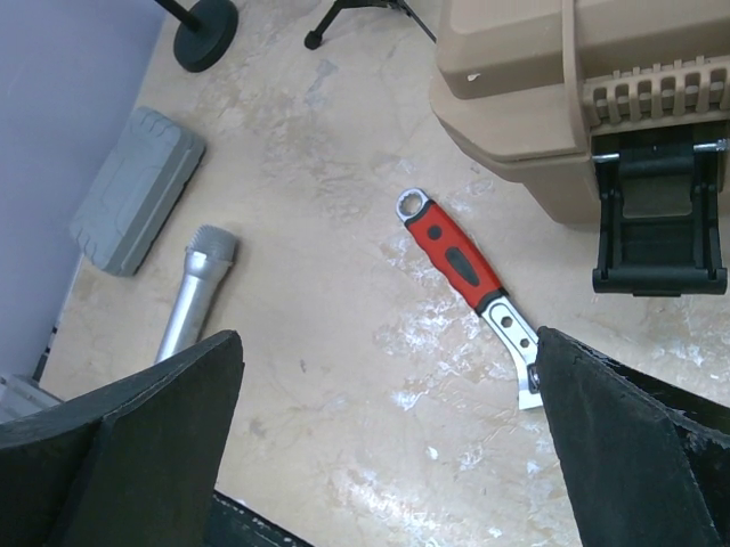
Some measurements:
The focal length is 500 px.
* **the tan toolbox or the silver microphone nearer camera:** The tan toolbox
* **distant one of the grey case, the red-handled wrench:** The grey case
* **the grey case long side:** 19.8 centimetres
